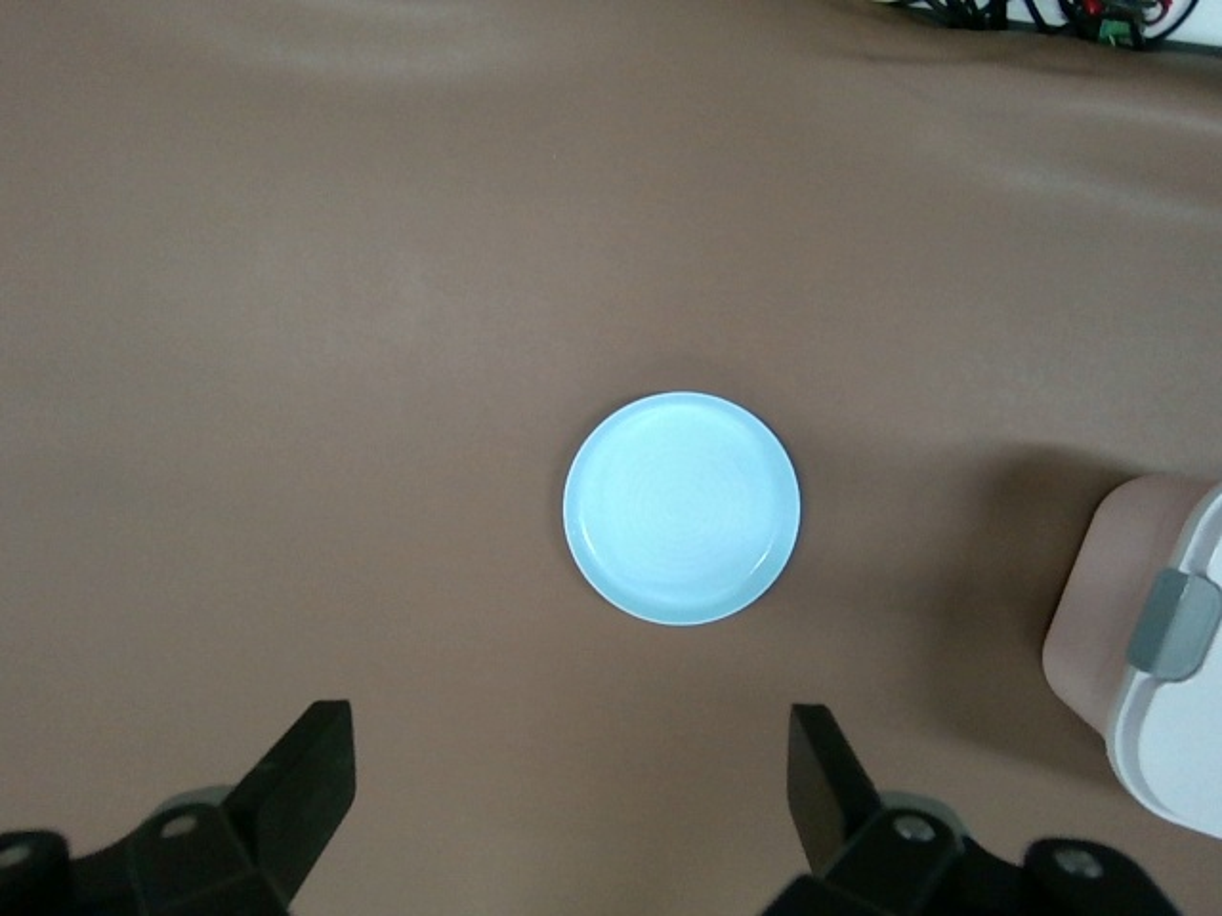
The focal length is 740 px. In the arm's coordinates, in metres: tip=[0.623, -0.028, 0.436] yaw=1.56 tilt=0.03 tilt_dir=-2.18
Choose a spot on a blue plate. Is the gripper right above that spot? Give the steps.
Blue plate: pixel (680, 491)
Where the gripper would land: (620, 506)
Error right in the image ≈ 0.048 m
Error up in the image ≈ 0.012 m
Image right, in the arm's axes = (cos(yaw), sin(yaw)) = (cos(1.56), sin(1.56)) = (0.011, 1.000)
Image up, in the arm's axes = (-sin(yaw), cos(yaw)) = (-1.000, 0.011)
Move = error right × image right + error up × image up = 0.048 × (0.011, 1.000) + 0.012 × (-1.000, 0.011) = (-0.011, 0.048) m
New position = tip + move = (0.623, -0.028) + (-0.011, 0.048) = (0.612, 0.020) m
Distance to move = √((-0.011)² + 0.048²) = 0.049 m
Lined up (within 0.02 m)? 0.049 ≥ 0.02, so no
